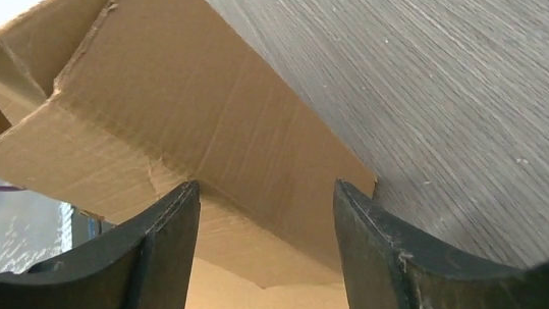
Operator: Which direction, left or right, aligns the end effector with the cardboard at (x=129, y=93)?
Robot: Should be left.
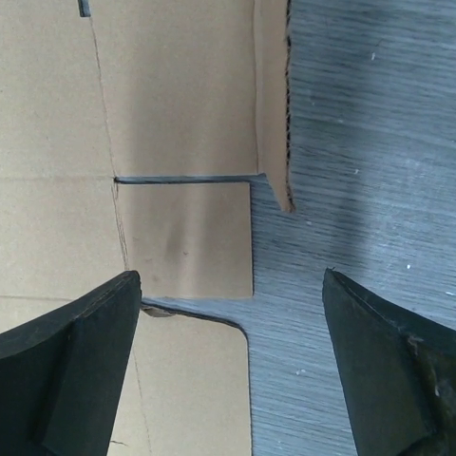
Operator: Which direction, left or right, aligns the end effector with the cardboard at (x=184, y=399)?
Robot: Should be left.
